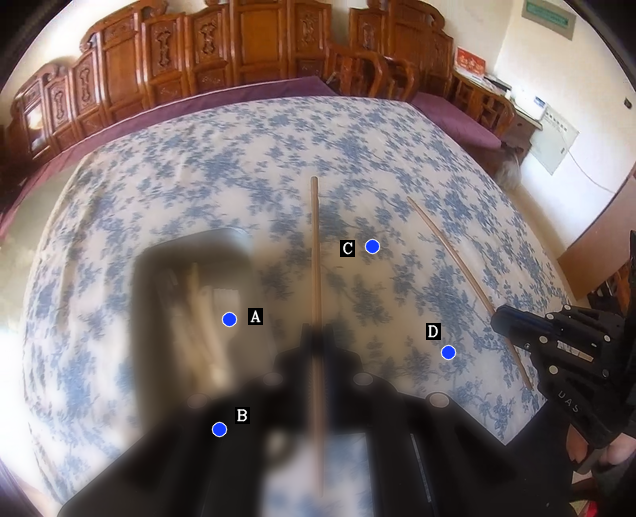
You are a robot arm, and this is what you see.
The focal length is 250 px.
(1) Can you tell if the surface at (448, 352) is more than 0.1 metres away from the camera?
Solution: Yes
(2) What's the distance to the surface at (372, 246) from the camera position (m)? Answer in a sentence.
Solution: I'd say 0.287 metres.
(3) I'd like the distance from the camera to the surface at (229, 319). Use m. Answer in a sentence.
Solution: It's about 0.216 metres away.
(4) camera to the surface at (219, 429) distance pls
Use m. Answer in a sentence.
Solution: I'd estimate 0.063 metres.
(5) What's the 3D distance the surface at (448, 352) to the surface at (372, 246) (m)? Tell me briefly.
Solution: Just about 0.152 metres.
